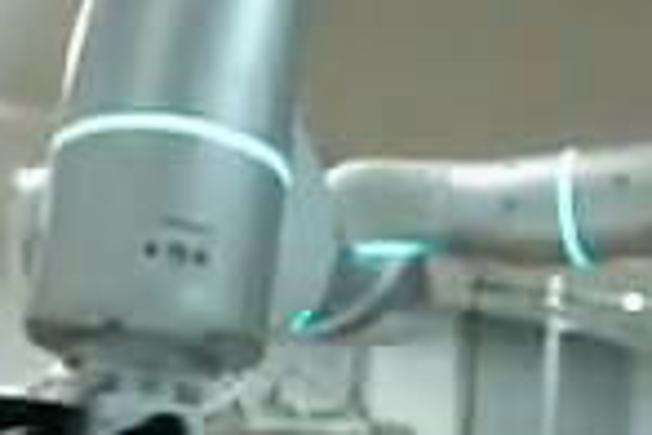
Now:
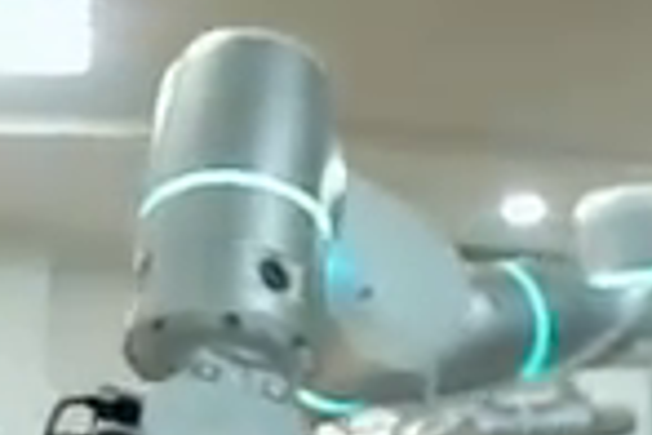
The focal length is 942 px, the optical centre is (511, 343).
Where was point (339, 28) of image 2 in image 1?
hidden
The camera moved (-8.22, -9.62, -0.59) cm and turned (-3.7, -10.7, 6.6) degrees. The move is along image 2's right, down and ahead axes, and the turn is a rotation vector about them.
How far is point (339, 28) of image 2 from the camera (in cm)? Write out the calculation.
Match in image 1: hidden, so can't triangulate
Estimated depth ~ 317.2 cm
